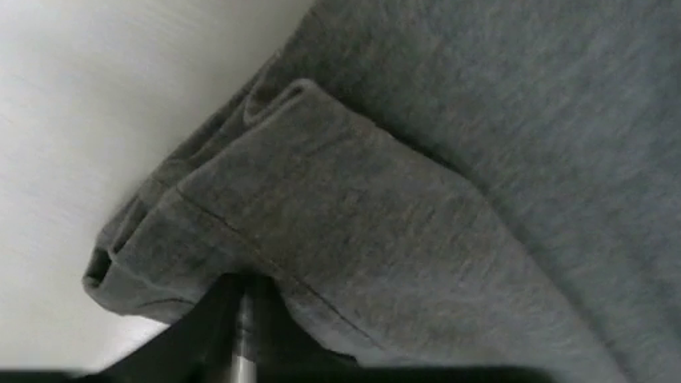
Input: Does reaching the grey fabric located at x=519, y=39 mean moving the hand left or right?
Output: right
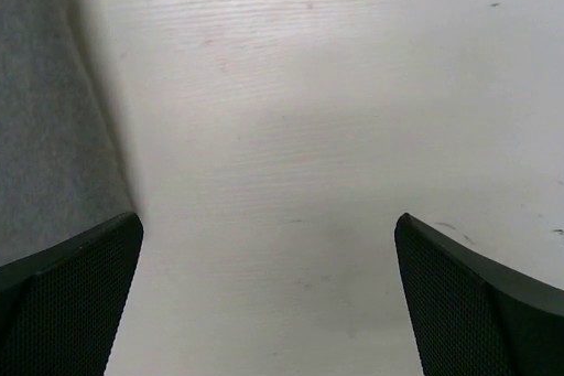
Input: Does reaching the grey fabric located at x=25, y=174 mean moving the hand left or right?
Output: left
